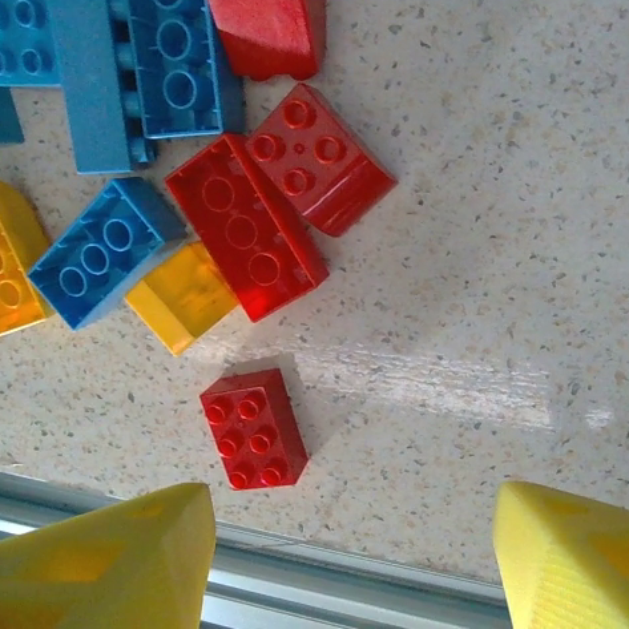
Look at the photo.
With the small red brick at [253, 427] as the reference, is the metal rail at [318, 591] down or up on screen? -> down
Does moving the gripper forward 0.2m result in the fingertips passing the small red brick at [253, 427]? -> yes
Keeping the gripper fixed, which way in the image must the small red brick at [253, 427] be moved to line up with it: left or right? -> right
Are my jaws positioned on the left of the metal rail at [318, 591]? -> no
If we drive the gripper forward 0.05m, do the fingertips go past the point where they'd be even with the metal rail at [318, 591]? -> no
